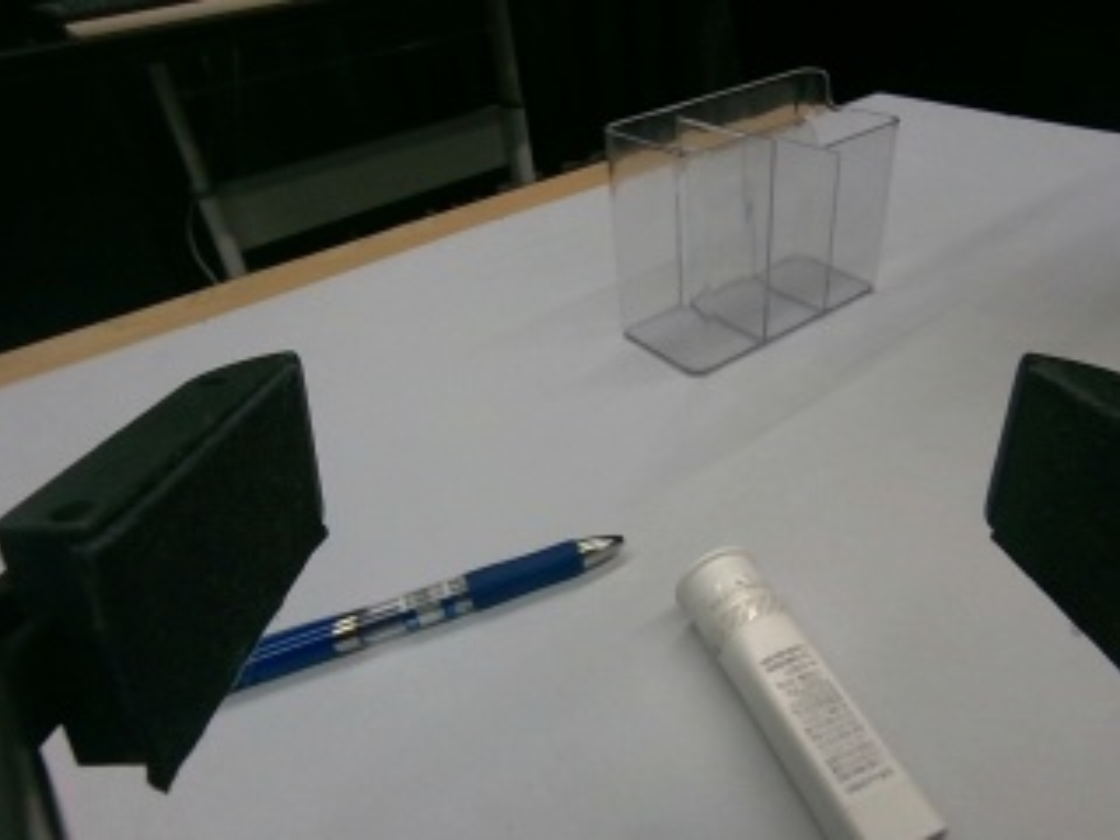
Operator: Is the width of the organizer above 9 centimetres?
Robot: yes
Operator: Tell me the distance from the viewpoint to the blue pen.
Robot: The depth is 23.8 centimetres.
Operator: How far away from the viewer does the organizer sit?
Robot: Around 29.4 centimetres.
